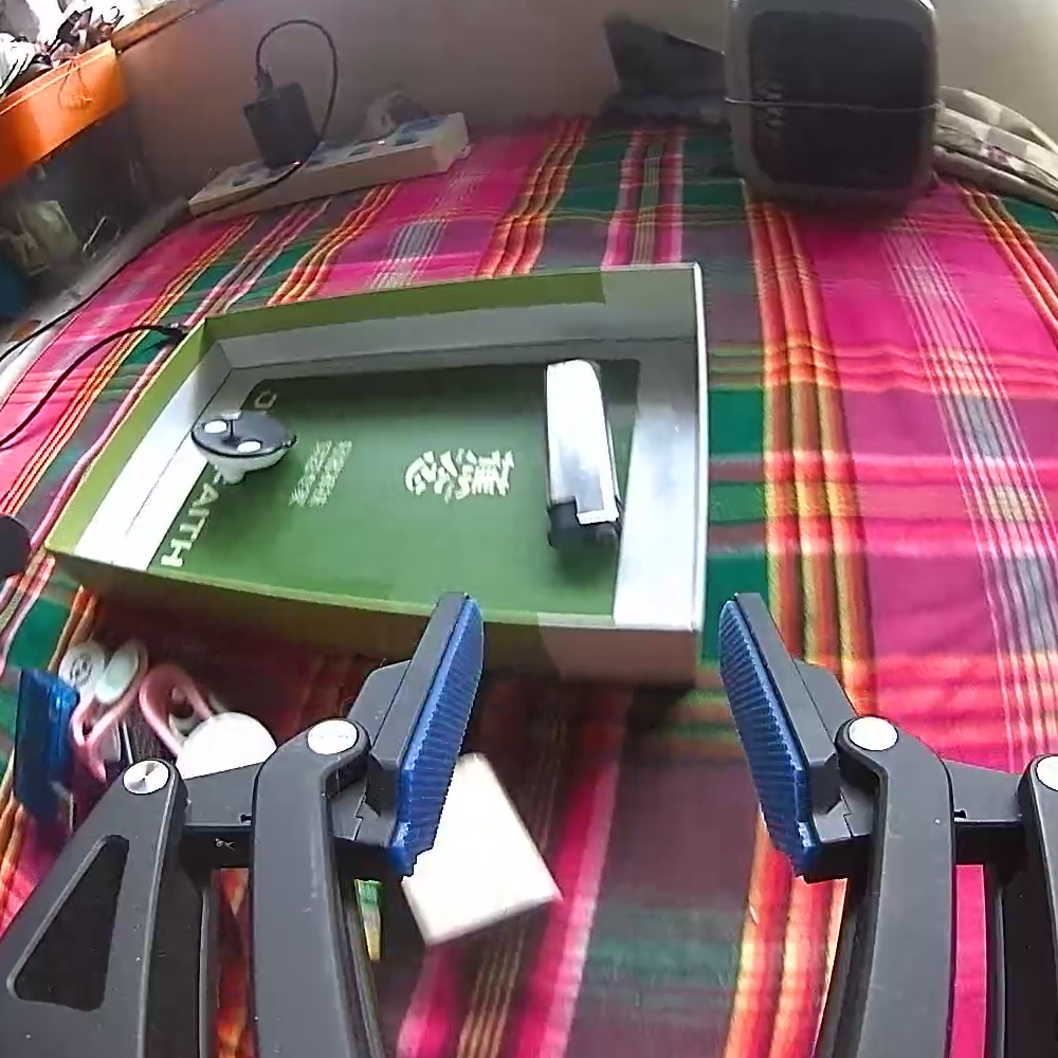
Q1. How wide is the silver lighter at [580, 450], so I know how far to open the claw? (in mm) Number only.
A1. 22

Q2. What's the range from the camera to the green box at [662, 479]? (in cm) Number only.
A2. 21.5

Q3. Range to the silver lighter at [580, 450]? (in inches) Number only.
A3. 8.4

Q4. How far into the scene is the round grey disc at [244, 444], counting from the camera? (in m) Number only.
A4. 0.231

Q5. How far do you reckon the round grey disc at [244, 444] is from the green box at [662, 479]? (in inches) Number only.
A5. 6.4

